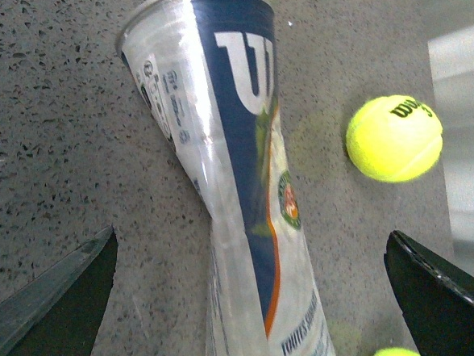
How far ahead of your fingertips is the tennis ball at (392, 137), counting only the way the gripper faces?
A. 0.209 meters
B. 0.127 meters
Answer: B
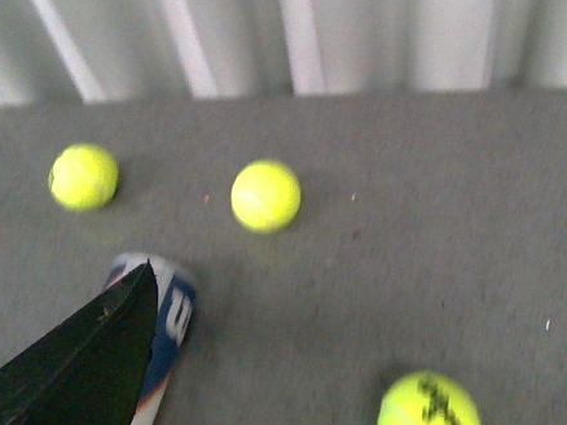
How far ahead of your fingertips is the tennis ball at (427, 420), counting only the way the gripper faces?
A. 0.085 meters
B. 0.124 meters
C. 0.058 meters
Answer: B
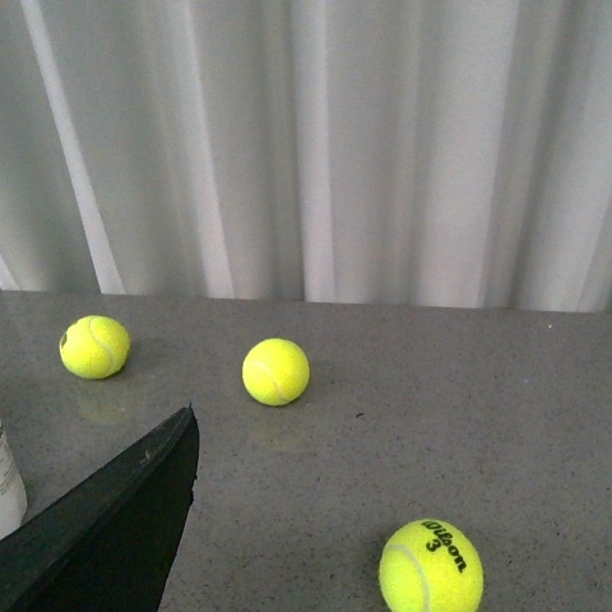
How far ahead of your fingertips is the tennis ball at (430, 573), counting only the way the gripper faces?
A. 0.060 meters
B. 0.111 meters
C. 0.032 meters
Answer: B
